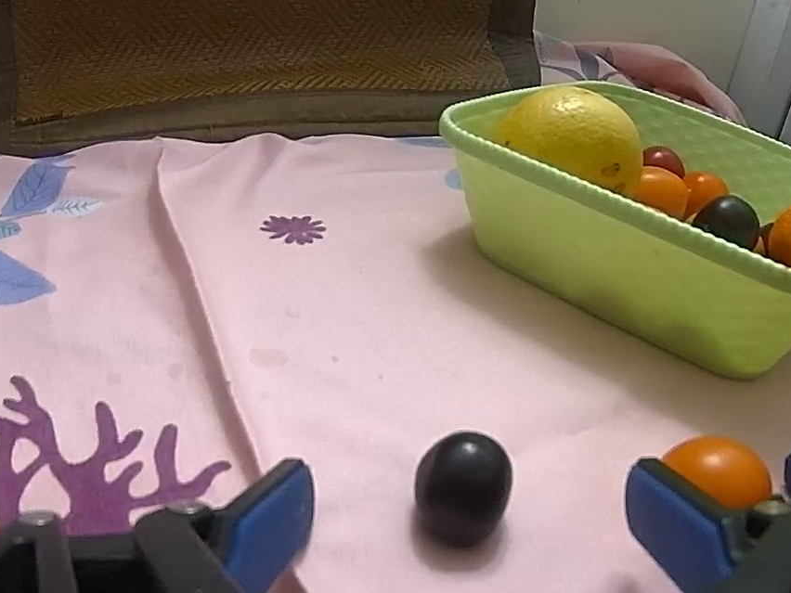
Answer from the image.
**Question:** Is the dark round fruit near [463, 488] more than 10mm in width?
(A) Yes (B) No
**Answer:** (A) Yes

**Question:** Relative to the green basket near [649, 277], how far left/right, up/down and forward/back is the dark round fruit near [463, 488], using the camera's directions?
(A) 59mm left / 50mm down / 74mm back (B) 59mm right / 50mm up / 74mm back (C) 59mm left / 50mm up / 74mm back (D) 59mm right / 50mm down / 74mm back
**Answer:** (A) 59mm left / 50mm down / 74mm back

